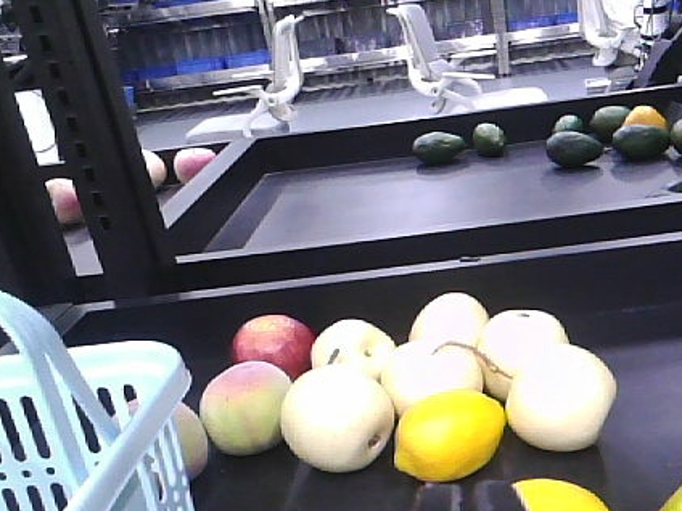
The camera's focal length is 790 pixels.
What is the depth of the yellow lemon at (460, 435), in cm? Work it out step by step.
Actual size ≈ 8.2 cm
Opposite edges: (396, 435), (504, 435)
Size in pixels = 504 - 396 = 108 px
Distance = focal length * actual size / size in pixels = 790 * 8.2 / 108 = 60.0 cm
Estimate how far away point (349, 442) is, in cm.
59.7
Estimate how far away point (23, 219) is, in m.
0.861
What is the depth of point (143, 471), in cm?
43.9
